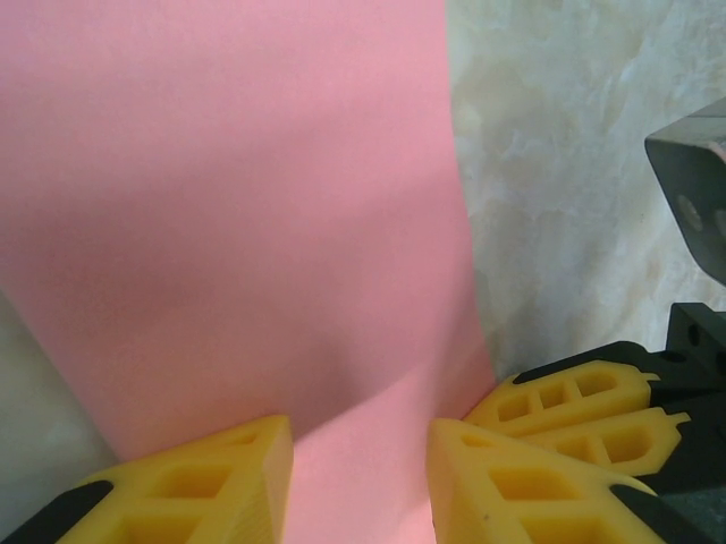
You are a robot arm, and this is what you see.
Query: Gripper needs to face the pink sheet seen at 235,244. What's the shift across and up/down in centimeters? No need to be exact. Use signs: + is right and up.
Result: [-2, 4]
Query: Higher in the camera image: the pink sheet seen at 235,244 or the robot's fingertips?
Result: the pink sheet seen at 235,244
